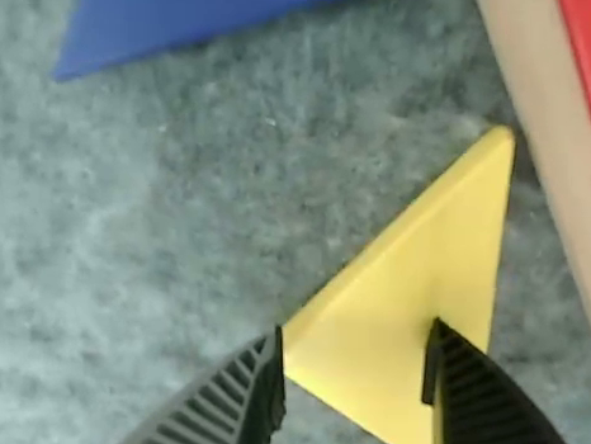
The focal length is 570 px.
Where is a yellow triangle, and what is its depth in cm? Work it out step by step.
Location: (354, 344)
Edges: (348, 417), (473, 146)
Size in pixels = √((473 − 348)² + (417 − 146)²) = 298 px
Actual size ≈ 6.8 cm
Distance = focal length × actual size ÷ size in pixels = 570 × 6.8 ÷ 298 = 13.0 cm
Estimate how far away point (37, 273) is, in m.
0.12
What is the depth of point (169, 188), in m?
0.11
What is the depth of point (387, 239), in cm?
11.8
